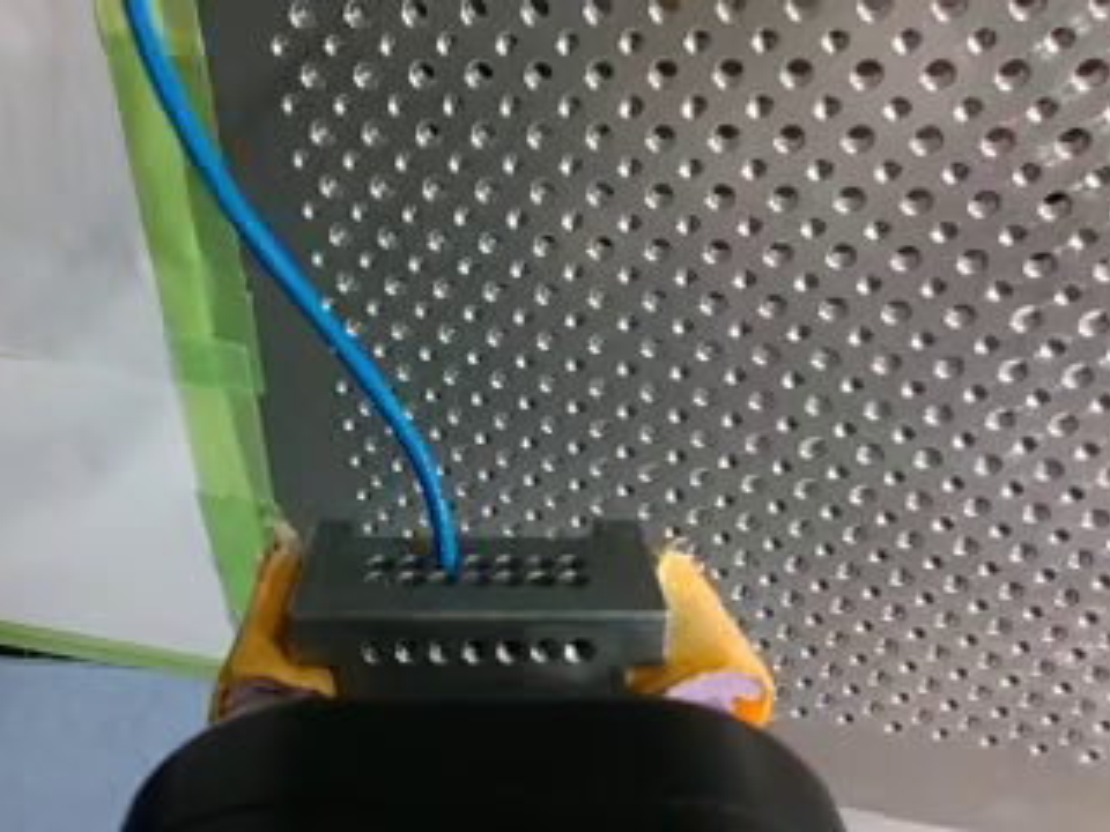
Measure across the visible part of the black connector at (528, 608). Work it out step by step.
Real size ≈ 4.0 cm
Opposite edges: (289, 608), (664, 608)
Size in pixels = 664 - 289 = 375 px
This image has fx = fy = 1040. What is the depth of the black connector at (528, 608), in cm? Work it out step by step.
Depth = focal length * real size / size in pixels = 1040 * 4.0 / 375 = 11.1 cm
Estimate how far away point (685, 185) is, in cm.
34.9
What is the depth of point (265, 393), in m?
0.458
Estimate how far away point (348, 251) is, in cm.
40.2
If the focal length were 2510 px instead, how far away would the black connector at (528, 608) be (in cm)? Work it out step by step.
Depth = focal length * real size / size in pixels = 2510 * 4.0 / 375 = 26.8 cm
